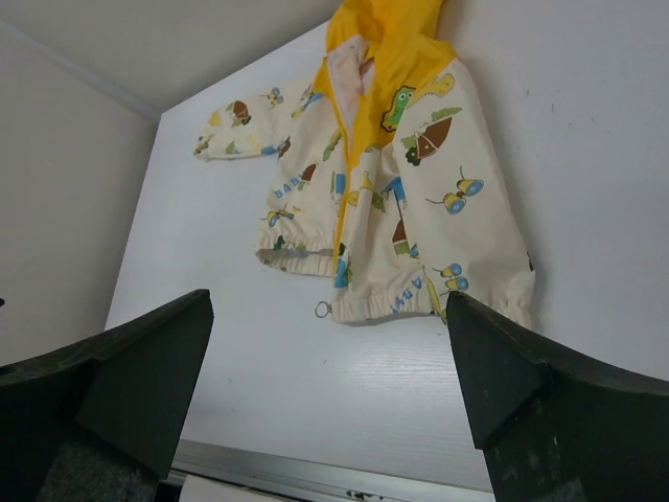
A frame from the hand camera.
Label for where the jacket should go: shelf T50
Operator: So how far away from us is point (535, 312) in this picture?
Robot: Roughly 14.8 inches
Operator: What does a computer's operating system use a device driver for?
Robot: It uses a device driver to communicate with and control a piece of hardware.
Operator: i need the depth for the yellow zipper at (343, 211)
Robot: Roughly 19.7 inches
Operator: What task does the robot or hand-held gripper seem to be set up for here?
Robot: Handling a child's jacket, perhaps zipping or folding it
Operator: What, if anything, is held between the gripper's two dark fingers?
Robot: Nothing
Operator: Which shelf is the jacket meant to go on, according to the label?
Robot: The jacket should go on shelf T50.
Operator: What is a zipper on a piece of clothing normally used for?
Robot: Fastening it closed
